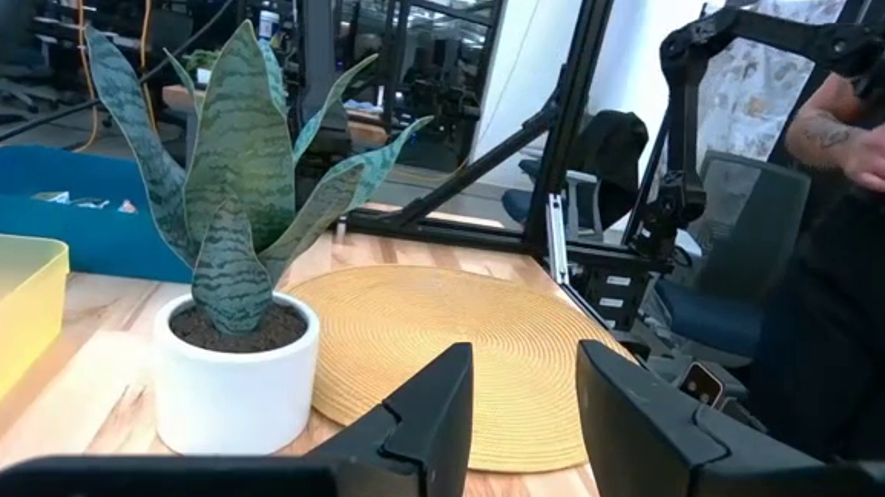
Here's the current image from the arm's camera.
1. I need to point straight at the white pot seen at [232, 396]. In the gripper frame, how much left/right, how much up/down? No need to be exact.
15 centimetres to the left, 10 centimetres down.
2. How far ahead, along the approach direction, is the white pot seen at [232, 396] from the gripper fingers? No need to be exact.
Approx. 15 centimetres.
